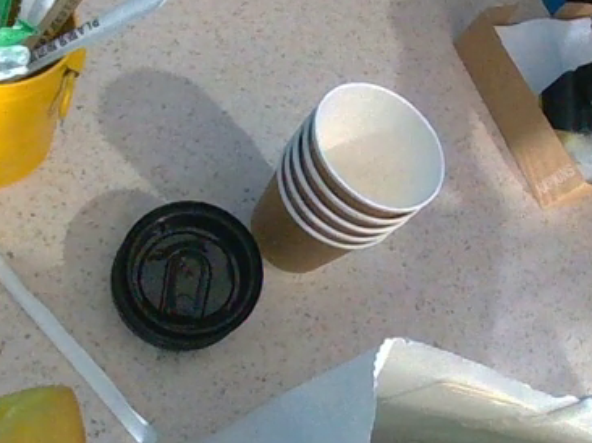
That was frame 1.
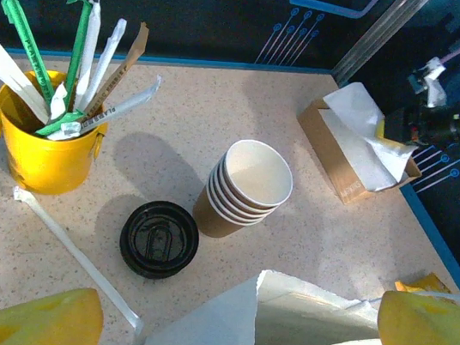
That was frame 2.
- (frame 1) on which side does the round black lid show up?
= left
